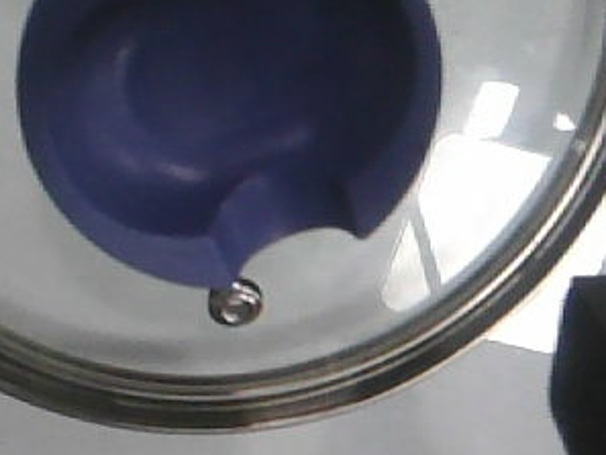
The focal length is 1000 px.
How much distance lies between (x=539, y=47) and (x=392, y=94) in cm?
6.9

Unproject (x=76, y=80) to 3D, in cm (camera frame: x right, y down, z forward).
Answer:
(-3.2, -2.1, 13.9)

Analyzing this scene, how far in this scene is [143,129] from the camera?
14.8 cm

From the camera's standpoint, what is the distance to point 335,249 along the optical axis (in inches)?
8.53

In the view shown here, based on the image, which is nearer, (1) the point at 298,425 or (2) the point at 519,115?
(2) the point at 519,115

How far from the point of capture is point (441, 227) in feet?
0.714

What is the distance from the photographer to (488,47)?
8.05 inches

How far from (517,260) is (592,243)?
0.020 metres

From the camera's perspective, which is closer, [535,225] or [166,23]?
[166,23]

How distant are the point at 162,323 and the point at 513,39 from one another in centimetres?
9.5

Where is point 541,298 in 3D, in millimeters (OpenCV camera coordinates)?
(52, 15, 226)

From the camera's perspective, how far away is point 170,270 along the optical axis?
0.489 ft

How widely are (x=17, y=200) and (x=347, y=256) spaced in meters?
0.071

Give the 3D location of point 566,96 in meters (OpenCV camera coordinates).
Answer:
(0.054, -0.027, 0.210)

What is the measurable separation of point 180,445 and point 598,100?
4.60 inches

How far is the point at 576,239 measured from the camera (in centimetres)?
21.4

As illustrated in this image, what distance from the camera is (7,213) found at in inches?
8.06

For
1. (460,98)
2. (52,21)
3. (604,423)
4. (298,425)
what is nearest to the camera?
(604,423)

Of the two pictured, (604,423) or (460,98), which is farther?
(460,98)

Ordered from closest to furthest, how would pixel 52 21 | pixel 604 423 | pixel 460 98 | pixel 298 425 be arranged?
pixel 604 423
pixel 52 21
pixel 460 98
pixel 298 425

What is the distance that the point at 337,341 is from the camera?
0.733 ft

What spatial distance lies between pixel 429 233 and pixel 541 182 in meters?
0.026

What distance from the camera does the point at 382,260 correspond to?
0.718ft
